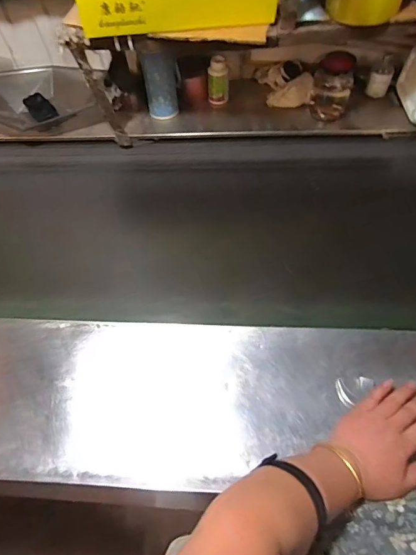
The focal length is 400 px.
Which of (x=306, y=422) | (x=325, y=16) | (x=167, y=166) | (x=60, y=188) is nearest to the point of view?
(x=306, y=422)

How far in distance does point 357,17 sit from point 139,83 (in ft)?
1.682

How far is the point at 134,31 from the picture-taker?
2.063 feet

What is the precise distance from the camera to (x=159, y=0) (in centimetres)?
58.7

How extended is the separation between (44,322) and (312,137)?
0.719m

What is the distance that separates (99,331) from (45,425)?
14.9 cm

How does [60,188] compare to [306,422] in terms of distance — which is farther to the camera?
[60,188]

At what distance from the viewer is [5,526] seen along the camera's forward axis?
46.20 inches

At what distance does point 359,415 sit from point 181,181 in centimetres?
56.8

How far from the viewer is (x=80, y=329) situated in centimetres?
63.3

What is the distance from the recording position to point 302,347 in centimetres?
63.1

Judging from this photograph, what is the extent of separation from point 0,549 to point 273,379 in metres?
1.058

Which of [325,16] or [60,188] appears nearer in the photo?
[325,16]

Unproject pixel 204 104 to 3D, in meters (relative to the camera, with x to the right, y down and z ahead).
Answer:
(-0.011, -0.445, 0.974)

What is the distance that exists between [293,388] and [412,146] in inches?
24.86

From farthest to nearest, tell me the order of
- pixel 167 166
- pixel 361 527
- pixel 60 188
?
pixel 167 166 > pixel 60 188 > pixel 361 527

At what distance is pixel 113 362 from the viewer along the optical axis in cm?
62.0

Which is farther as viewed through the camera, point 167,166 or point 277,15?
point 167,166

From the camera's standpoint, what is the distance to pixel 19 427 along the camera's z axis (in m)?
0.570

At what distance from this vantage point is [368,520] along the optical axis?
513mm

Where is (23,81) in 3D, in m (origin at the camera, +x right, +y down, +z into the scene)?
(-0.483, -0.513, 0.957)

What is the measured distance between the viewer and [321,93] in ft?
2.885

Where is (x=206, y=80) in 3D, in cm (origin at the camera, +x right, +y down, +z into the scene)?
(-0.4, -48.6, 92.9)
